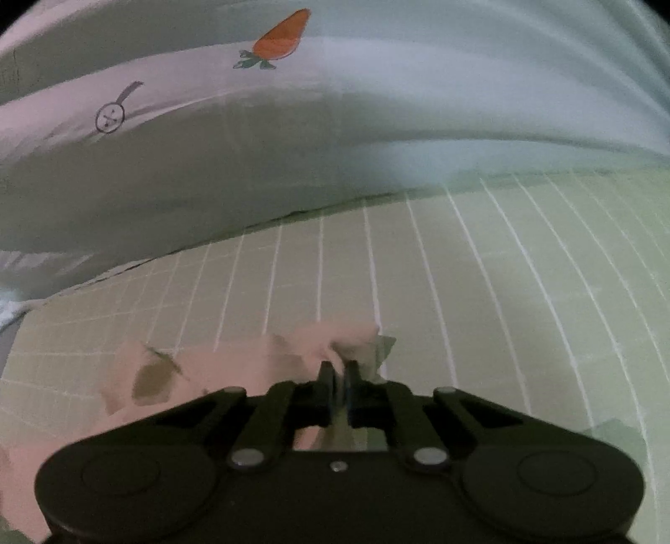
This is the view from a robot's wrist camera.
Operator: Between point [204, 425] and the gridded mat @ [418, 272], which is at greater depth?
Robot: The gridded mat @ [418, 272].
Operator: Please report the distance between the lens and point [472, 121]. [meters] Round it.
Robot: About 0.22 meters.
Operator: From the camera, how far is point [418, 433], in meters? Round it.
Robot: Roughly 0.06 meters.
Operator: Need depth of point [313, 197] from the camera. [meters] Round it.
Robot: It's roughly 0.27 meters from the lens.
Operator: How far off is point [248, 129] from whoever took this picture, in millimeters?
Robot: 215 millimeters, roughly.
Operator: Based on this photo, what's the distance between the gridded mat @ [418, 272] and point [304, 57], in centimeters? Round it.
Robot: About 18 centimeters, straight-line.
